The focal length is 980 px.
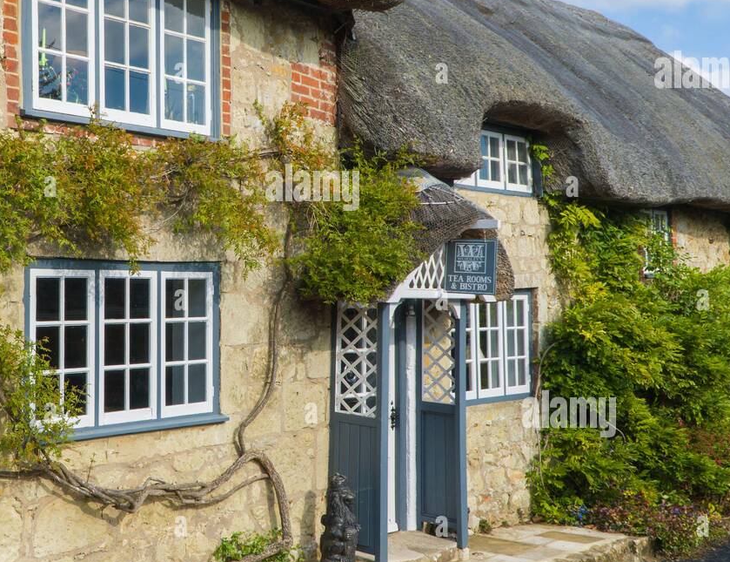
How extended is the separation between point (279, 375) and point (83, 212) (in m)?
2.17

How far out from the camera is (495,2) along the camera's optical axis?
41.7 feet

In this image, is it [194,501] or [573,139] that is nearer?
[194,501]

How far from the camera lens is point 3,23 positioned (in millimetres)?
5429

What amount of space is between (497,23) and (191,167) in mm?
6636

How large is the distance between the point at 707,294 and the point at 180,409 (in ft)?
23.0

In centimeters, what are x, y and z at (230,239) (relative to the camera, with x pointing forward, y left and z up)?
(651, 91, 28)

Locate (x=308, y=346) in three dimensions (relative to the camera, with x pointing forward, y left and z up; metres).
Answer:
(7.37, 0.43, -0.49)

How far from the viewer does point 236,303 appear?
22.2ft

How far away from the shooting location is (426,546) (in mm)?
8029

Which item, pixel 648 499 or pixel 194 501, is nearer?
pixel 194 501

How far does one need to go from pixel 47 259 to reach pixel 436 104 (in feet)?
11.6

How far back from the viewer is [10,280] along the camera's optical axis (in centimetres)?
543

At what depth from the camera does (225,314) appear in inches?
264

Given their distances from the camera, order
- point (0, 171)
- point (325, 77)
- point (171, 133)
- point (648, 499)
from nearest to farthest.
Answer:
1. point (0, 171)
2. point (171, 133)
3. point (325, 77)
4. point (648, 499)

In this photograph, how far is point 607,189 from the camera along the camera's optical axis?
9.92 m

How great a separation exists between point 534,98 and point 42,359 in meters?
5.51

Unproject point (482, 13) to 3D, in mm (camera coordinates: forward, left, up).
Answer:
(11733, -1421, 3232)

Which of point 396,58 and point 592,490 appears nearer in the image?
point 396,58

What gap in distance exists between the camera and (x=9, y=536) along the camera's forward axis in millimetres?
5427

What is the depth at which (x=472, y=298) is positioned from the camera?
807 centimetres

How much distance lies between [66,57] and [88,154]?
69cm

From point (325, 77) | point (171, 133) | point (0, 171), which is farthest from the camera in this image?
point (325, 77)
